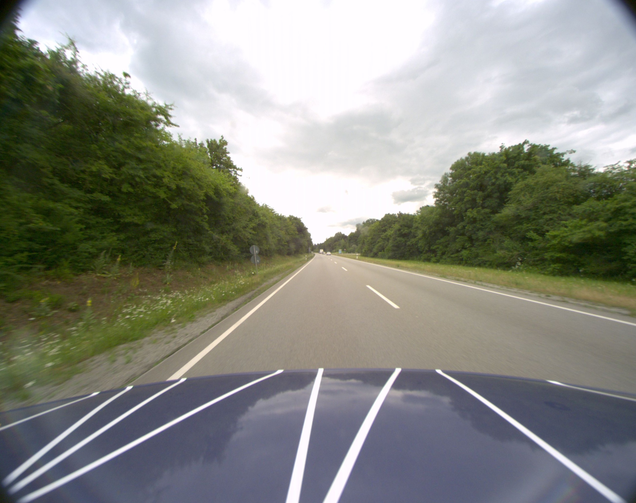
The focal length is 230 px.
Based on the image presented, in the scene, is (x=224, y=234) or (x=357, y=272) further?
(x=224, y=234)

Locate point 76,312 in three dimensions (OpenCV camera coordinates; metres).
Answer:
(-6.52, 1.66, 6.27)

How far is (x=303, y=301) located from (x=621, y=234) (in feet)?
56.5

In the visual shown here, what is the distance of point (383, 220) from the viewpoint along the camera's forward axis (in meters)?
66.9

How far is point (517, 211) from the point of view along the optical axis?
19.7 m

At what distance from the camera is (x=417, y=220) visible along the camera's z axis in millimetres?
43564

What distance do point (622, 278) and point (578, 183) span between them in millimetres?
8570

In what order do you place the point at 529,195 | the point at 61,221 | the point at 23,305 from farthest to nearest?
1. the point at 529,195
2. the point at 61,221
3. the point at 23,305

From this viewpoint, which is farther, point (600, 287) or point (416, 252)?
point (416, 252)

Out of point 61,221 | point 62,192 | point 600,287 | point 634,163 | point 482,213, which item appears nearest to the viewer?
point 61,221

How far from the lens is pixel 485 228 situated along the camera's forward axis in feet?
79.0

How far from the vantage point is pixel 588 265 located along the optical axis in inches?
545

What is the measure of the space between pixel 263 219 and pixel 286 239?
2104 centimetres

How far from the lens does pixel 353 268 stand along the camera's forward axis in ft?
67.6

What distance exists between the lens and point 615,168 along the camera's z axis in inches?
611

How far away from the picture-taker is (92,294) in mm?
7320

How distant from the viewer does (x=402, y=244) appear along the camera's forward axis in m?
45.1

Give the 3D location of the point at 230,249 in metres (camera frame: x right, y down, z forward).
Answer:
(-6.48, -0.10, 17.08)

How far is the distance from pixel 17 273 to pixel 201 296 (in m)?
4.54

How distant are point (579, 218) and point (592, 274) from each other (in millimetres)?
5548

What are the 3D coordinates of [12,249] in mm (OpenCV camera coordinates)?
(-7640, -34, 5841)

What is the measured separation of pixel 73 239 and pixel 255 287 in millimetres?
6349

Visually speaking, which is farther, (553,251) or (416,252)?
(416,252)
